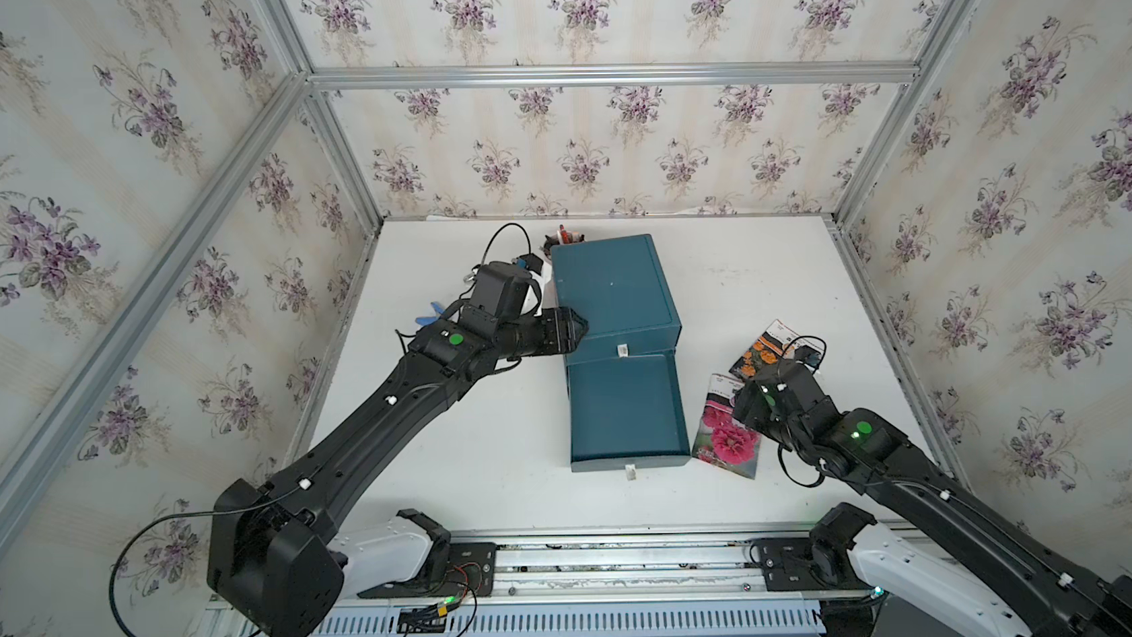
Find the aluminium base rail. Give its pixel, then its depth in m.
(599, 564), 0.765 m
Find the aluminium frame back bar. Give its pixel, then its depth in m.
(515, 72), 0.969 m
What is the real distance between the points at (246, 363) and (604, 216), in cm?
80.5
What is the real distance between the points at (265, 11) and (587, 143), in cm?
63.4
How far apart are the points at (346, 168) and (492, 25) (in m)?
0.473
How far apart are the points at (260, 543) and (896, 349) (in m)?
1.129
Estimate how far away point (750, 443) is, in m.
0.866
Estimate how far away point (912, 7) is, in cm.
89.9
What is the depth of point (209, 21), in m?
0.738
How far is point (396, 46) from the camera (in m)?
0.931
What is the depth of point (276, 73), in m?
0.890
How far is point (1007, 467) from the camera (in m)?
0.803
